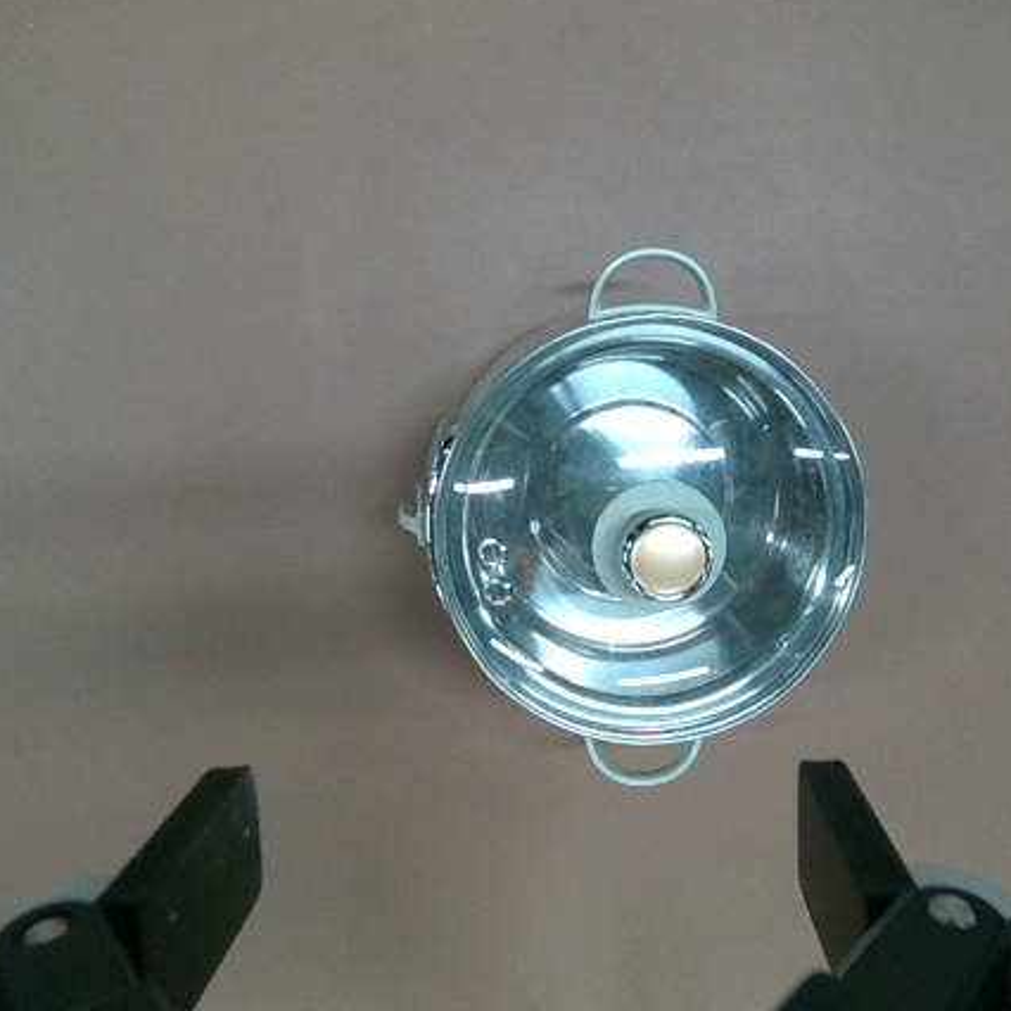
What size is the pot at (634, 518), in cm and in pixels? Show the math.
True span ≈ 24.5 cm
Edges: (492, 368), (798, 680)
Span in pixels = sqrt((798 - 492)^2 + (680 - 368)^2) = 437 px
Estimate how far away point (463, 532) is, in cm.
51.1
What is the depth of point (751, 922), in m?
0.678
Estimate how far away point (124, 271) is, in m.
0.591
